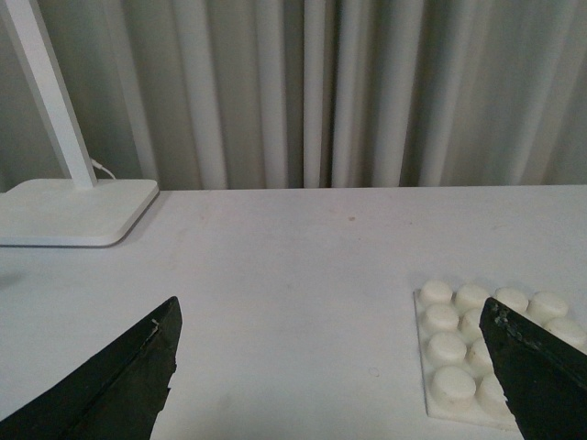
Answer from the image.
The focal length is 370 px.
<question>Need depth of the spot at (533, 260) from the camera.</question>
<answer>Maybe 15.3 in.</answer>
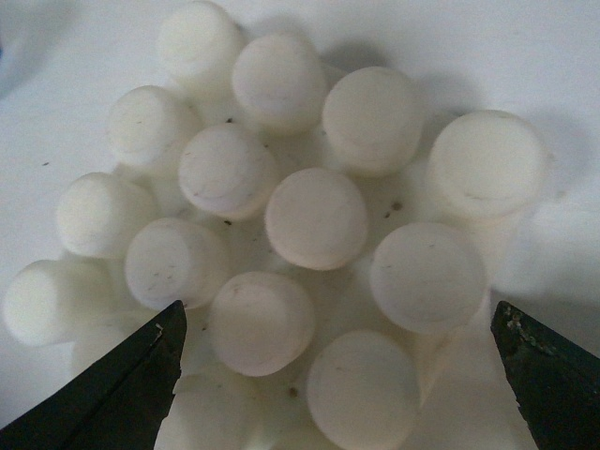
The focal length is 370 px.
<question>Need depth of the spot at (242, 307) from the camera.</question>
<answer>Maybe 3.8 in.</answer>
